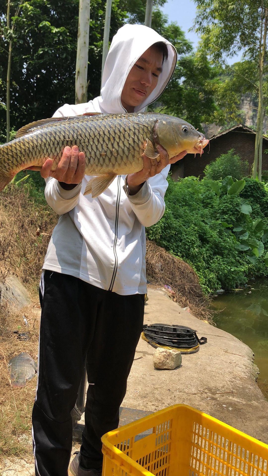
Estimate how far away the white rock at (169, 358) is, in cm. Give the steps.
Edge pixels: (153, 358), (181, 358)
Real size ≈ 31.3 cm
Size in the image = 181 - 153 = 28 px
Focal length ≈ 390 px
Distance from the camera = focal length × real size / size in the image = 390 × 31.3 / 28 = 436.0 cm
